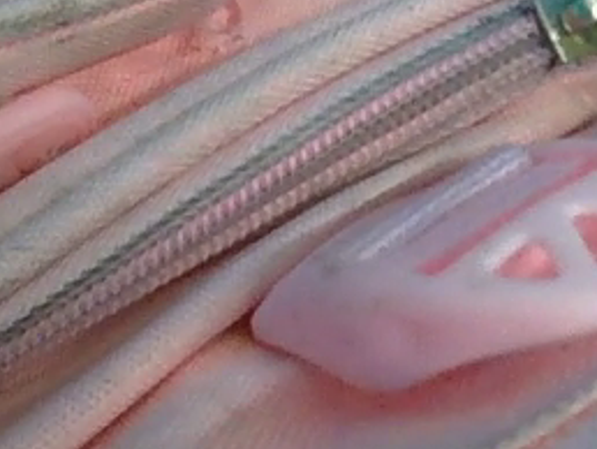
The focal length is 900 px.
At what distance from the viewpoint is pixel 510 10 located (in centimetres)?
12.1

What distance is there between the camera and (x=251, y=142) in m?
0.110

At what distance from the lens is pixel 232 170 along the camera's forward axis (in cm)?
10.8

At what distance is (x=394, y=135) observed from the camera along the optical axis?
0.366ft

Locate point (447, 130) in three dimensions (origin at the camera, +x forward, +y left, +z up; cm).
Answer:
(11.4, -1.8, 1.1)

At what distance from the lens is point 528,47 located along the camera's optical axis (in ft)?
0.393

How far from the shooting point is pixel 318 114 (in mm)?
112

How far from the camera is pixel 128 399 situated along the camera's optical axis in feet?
0.307

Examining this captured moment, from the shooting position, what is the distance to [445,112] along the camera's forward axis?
0.373ft

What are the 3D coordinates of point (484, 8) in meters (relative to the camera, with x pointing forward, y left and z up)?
(0.121, -0.023, 0.027)

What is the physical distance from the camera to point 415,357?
0.089m

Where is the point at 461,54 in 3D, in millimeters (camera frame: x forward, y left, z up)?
(116, -19, 20)
